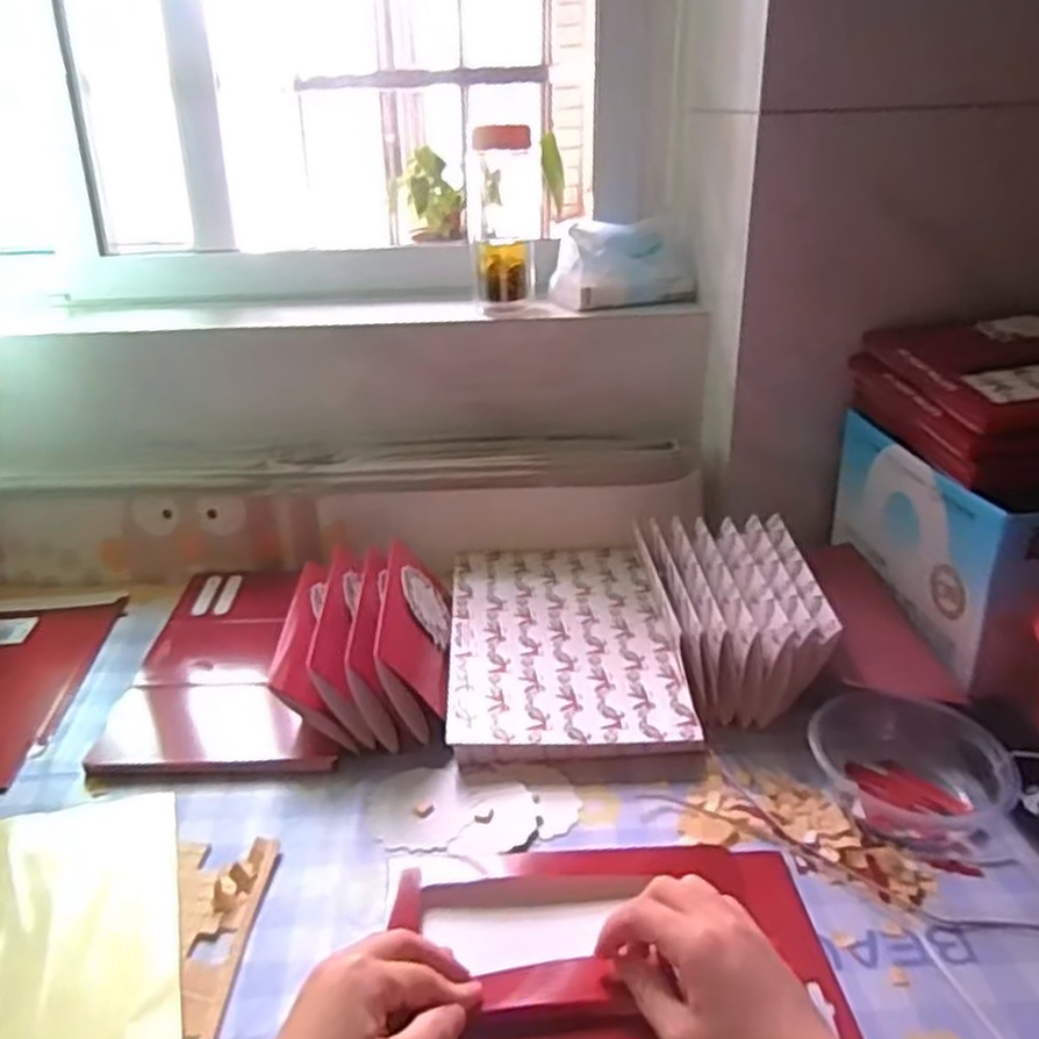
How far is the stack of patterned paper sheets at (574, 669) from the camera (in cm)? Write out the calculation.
Edge pixels: (444, 726), (704, 728)
Physical span: about 21.4 cm
Span in pixels = sqrt((704 - 444)^2 + (728 - 726)^2) = 260 px
Focal length: about 870 px
Distance = focal length * physical span / span in pixels = 870 * 21.4 / 260 = 71.6 cm
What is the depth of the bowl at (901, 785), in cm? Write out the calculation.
Edge pixels: (814, 712), (1016, 806)
Physical span: about 14.3 cm
Span in pixels = sqrt((1016 - 814)^2 + (806 - 712)^2) = 223 px
Distance = focal length * physical span / span in pixels = 870 * 14.3 / 223 = 55.8 cm
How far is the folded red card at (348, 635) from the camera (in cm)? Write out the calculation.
Edge pixels: (392, 542), (392, 753)
Physical span: about 16.4 cm
Span in pixels = 753 - 542 = 211 px
Distance = focal length * physical span / span in pixels = 870 * 16.4 / 211 = 67.6 cm
